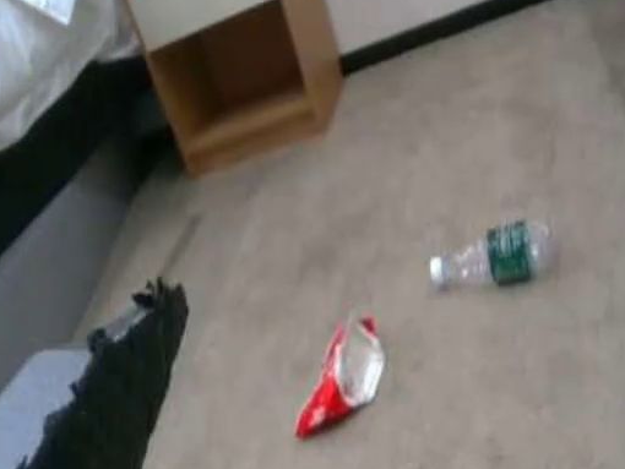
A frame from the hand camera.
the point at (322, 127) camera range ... 1554 mm
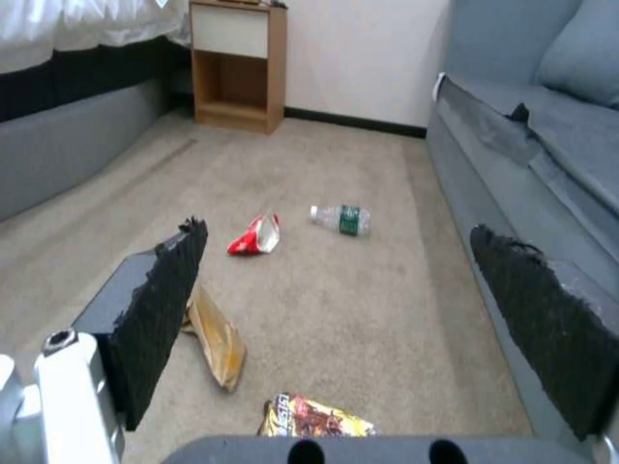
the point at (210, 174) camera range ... 1164 mm
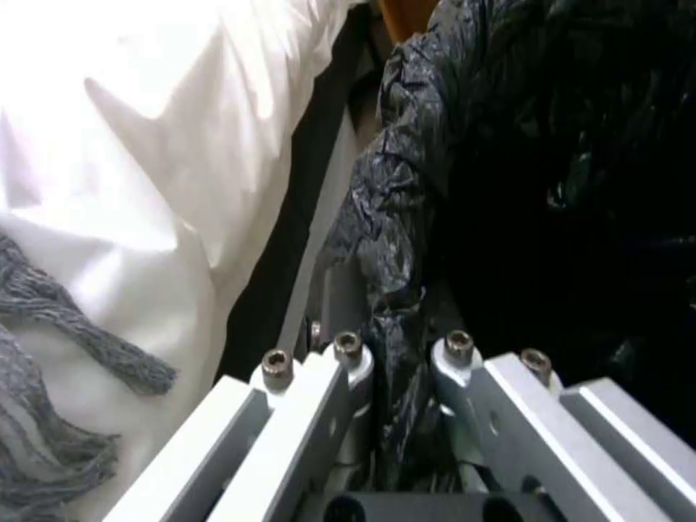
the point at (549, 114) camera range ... 160 mm
